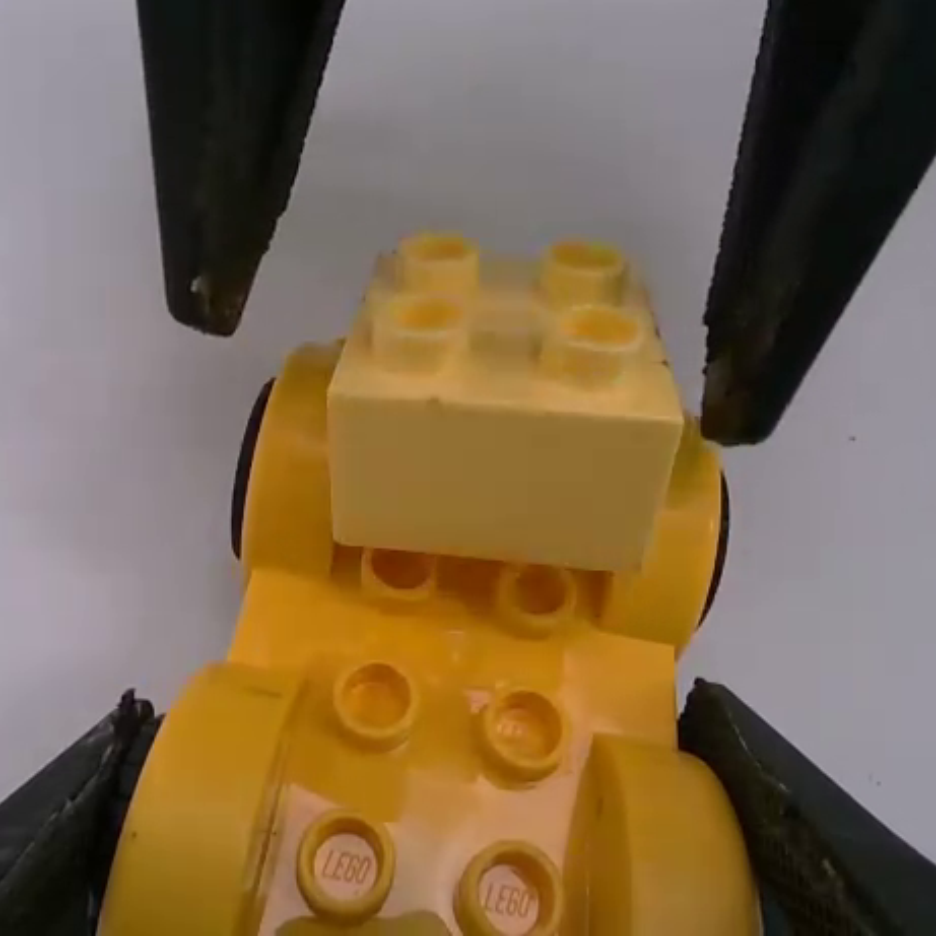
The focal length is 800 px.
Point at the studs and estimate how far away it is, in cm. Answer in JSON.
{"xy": [348, 865], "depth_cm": 7.7}
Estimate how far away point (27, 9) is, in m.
0.208
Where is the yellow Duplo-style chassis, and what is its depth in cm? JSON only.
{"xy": [490, 662], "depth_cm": 9.1}
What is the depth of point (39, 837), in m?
0.065
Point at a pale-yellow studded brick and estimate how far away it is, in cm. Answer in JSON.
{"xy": [502, 461], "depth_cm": 7.8}
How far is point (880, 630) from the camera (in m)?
0.119
